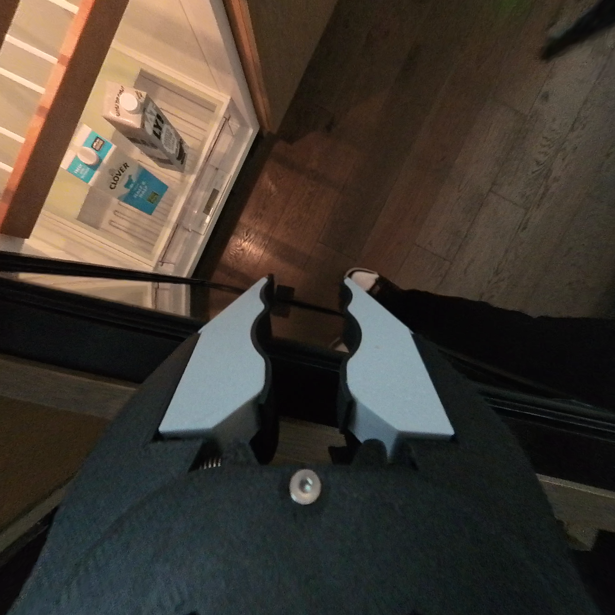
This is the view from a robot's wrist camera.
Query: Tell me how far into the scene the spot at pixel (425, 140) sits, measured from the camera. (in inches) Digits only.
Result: 37.9
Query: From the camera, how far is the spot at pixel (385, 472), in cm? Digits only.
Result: 5.1
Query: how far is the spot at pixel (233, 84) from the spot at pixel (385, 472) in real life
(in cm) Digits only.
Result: 87.7
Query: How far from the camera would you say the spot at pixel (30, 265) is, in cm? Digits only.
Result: 32.5
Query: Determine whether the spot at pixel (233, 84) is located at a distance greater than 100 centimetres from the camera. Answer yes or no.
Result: No.
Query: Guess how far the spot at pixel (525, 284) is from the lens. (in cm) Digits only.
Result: 98.6
